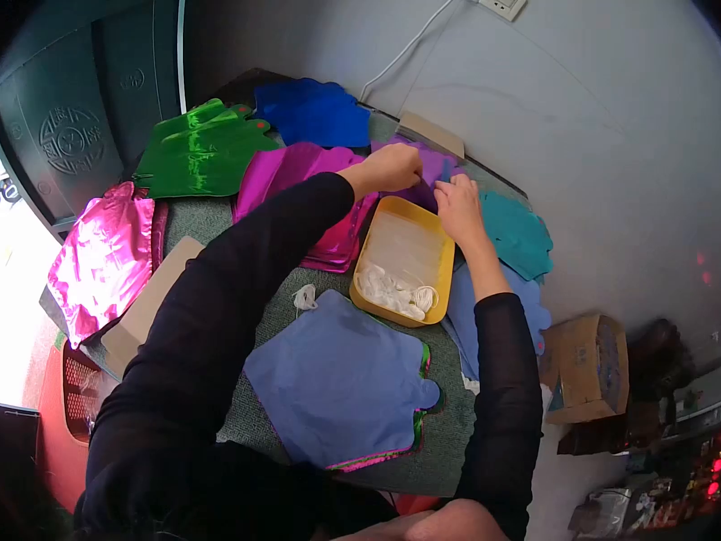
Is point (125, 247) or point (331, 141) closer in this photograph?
point (125, 247)

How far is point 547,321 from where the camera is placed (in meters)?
0.450

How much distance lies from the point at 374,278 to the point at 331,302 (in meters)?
0.069

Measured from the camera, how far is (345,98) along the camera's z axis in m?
0.583

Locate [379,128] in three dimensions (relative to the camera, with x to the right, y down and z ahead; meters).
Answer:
(0.045, -0.345, 0.609)

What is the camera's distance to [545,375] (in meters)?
1.133

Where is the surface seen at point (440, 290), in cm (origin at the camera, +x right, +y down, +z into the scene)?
(11.9, 3.0, 40.2)

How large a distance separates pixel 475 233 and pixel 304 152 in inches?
12.59

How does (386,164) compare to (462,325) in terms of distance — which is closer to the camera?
(386,164)

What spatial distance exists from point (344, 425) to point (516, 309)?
0.267m

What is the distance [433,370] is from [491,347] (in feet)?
0.374

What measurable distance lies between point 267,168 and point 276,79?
38.3cm

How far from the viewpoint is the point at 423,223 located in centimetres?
43.5

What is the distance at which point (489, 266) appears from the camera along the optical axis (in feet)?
1.117

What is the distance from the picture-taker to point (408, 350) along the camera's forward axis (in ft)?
1.271

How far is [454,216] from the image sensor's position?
37.4cm

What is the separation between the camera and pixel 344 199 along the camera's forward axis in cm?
31.3

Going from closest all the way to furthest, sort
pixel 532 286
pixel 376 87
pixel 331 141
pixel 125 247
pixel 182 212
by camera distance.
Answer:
pixel 125 247
pixel 182 212
pixel 532 286
pixel 331 141
pixel 376 87

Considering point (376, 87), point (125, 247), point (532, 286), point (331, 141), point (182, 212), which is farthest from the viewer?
point (376, 87)

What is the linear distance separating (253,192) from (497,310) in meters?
0.387

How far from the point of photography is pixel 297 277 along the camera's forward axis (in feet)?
1.282

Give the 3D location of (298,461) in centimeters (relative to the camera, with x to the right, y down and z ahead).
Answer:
(-7.7, 23.3, 27.6)

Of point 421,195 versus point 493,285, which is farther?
point 421,195
